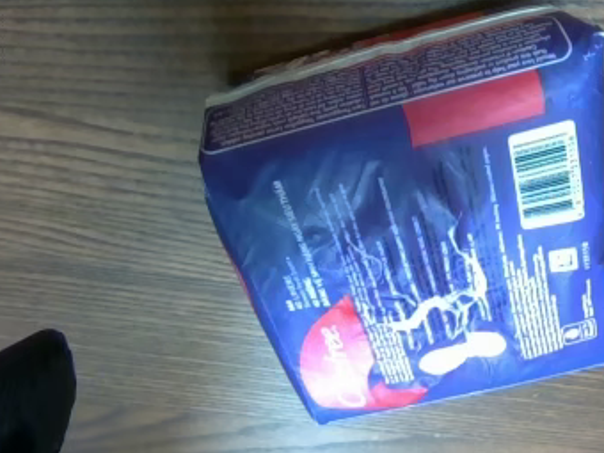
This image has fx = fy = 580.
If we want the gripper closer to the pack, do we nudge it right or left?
right
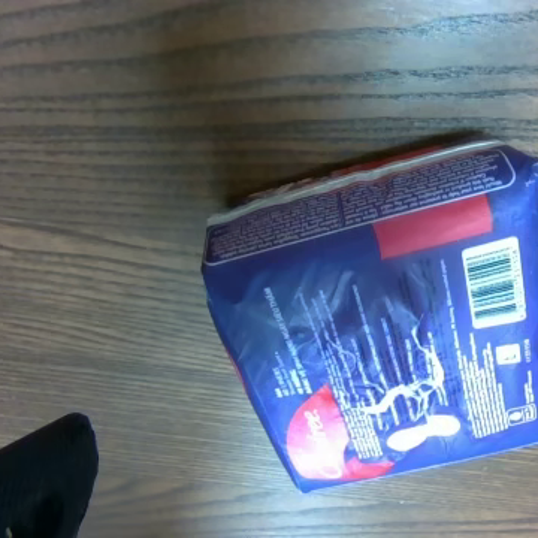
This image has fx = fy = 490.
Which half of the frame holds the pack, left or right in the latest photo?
right
